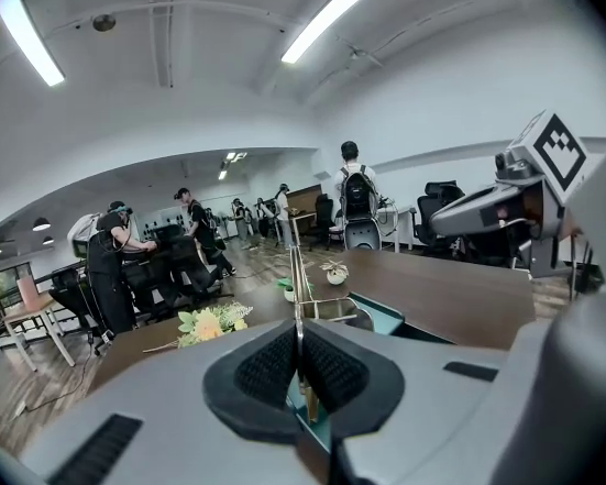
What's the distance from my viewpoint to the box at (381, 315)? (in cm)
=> 30.0 centimetres
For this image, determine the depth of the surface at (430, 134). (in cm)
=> 165.3 centimetres
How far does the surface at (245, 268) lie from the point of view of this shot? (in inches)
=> 119.5 inches
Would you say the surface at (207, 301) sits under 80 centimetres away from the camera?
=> no
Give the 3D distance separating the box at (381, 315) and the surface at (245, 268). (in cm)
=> 302.4 centimetres
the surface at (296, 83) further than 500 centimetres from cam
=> no
